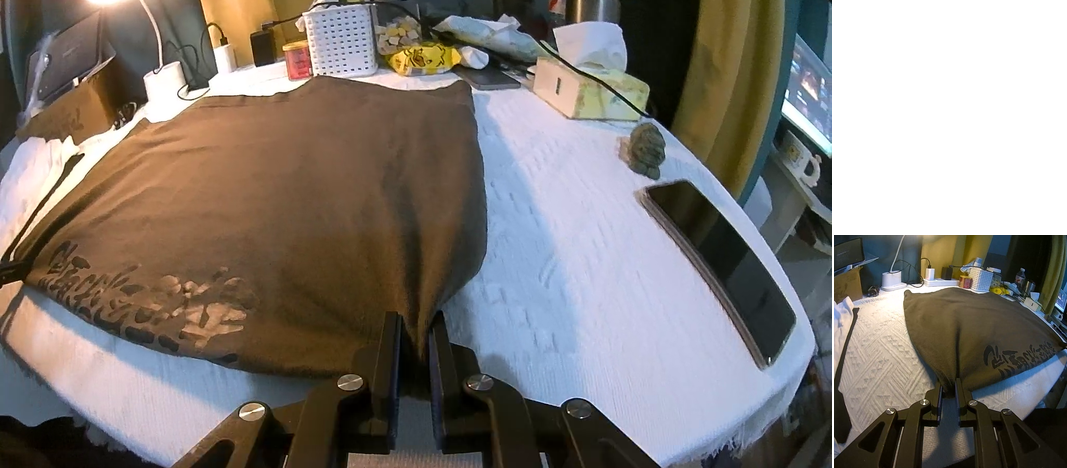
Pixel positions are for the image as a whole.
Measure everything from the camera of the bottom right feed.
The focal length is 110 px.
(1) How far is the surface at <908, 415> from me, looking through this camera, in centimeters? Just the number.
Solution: 6.0
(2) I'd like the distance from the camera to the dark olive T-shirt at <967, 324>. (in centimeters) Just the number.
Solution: 21.5
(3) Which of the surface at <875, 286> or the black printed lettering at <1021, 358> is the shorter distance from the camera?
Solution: black printed lettering at <1021, 358>
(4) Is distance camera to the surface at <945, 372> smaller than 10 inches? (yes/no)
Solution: yes
